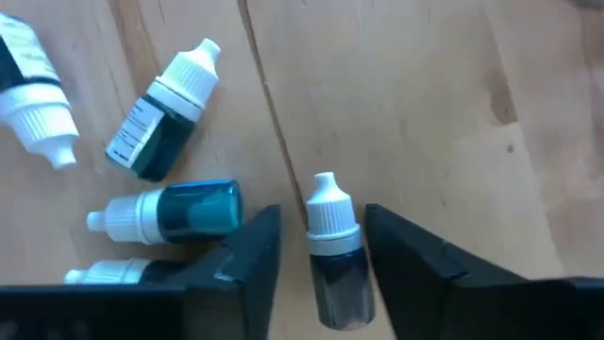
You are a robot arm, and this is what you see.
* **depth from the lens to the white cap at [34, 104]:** 9.0 cm.
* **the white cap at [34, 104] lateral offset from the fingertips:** Left 8.9 cm.
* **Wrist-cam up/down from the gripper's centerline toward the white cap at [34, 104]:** Up.
